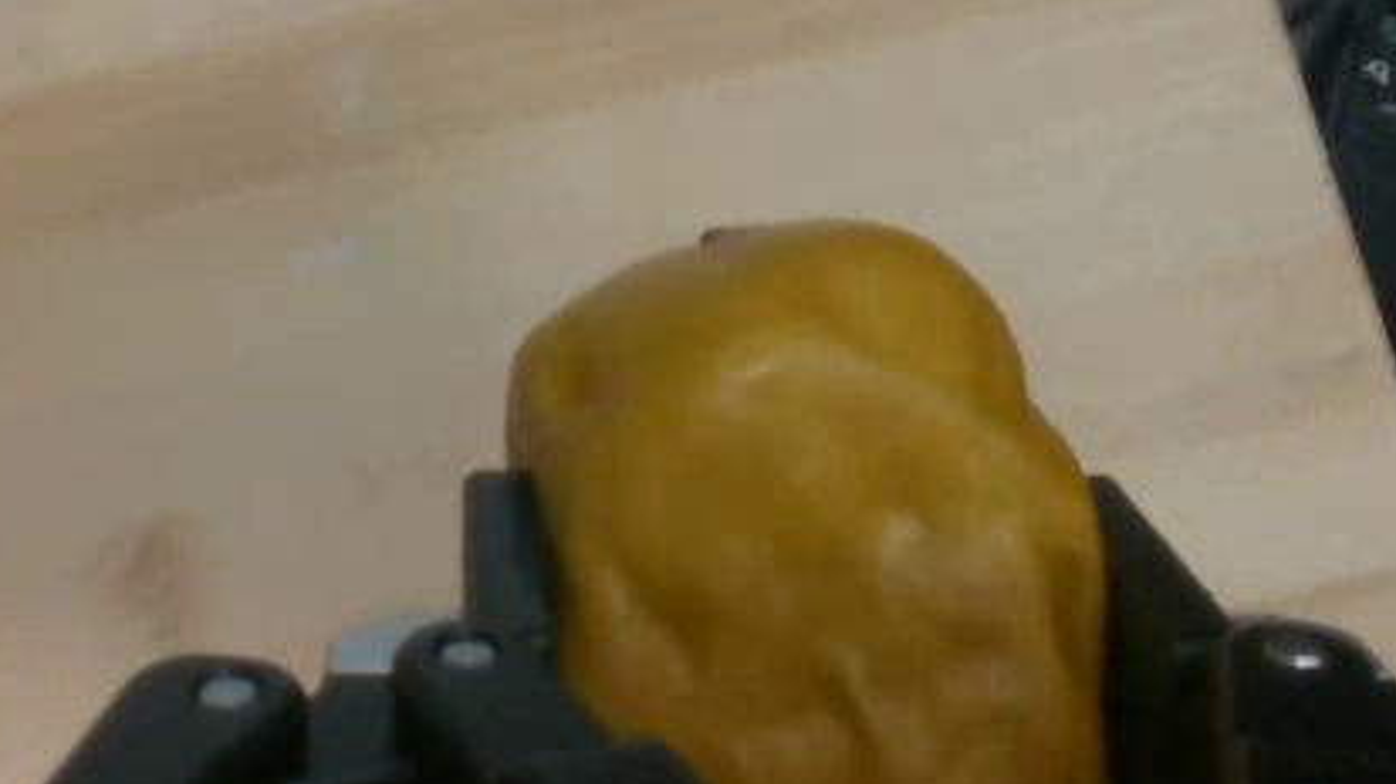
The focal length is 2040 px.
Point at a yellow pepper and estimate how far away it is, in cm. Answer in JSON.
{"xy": [823, 522], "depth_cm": 15.1}
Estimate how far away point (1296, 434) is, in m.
0.319
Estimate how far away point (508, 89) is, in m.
0.337
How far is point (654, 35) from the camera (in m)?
0.338
